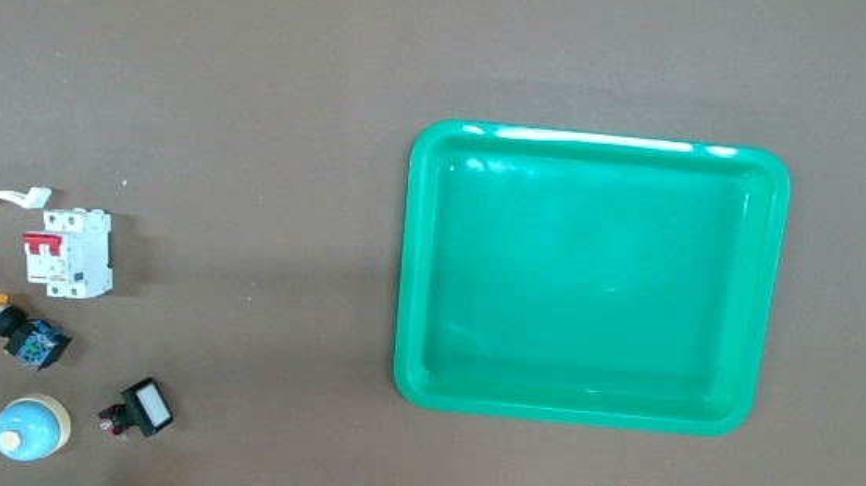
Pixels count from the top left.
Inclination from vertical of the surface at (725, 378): 35°
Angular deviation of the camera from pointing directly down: 7°
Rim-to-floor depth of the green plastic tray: 1 inch
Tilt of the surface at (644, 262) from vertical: 90°
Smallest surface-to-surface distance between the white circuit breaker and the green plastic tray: 11 inches
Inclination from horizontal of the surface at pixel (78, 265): 86°
